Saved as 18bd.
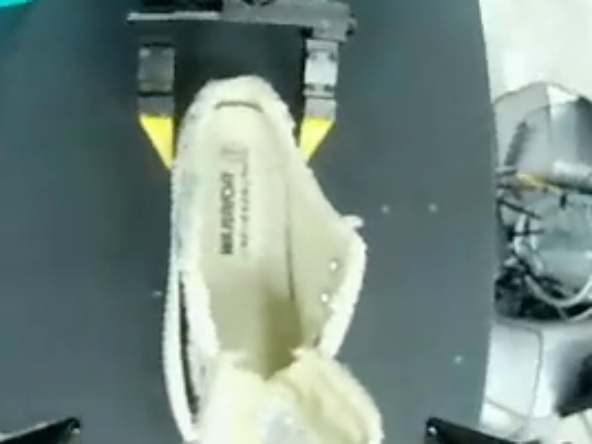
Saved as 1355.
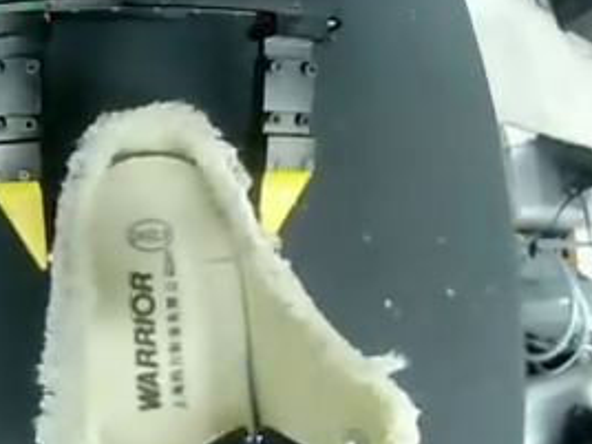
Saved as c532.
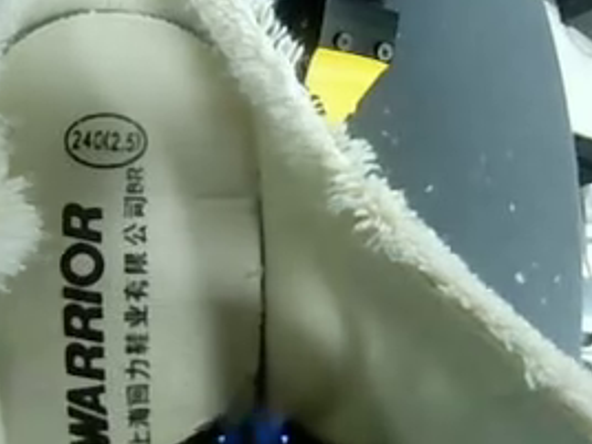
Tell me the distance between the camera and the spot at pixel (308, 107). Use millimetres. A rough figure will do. about 77 mm
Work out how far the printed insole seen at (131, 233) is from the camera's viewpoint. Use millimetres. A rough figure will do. about 88 mm
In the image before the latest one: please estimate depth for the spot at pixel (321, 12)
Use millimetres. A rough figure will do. about 162 mm
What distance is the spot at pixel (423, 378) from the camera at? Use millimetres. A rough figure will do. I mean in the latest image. about 73 mm
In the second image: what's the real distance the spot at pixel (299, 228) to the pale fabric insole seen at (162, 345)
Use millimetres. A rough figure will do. about 87 mm
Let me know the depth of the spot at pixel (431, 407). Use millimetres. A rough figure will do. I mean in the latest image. about 72 mm
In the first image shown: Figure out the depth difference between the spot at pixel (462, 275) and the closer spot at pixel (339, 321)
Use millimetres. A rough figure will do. about 136 mm
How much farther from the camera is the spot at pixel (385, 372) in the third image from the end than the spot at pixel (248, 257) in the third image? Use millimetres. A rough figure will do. 245 mm
